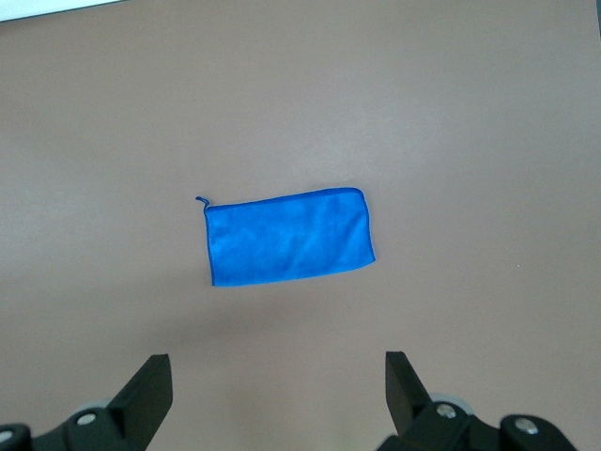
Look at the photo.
In camera coordinates, the surface at column 287, row 48 has a depth of 0.635 m.
The distance between the lens and the surface at column 76, row 114 is 0.647 m.
The distance between the lens and the surface at column 485, row 318 is 0.672 m.
In this image, the depth of the surface at column 63, row 24 is roughly 0.635 m.
As far as I can tell, the surface at column 26, row 216 is 0.662 m from the camera.
The depth of the surface at column 22, row 110 is 0.647 m.
The z-distance from the camera to the surface at column 177, row 403 is 0.688 m.
A string stretched from the surface at column 485, row 318 to the surface at column 22, row 110 would measure 0.926 m.
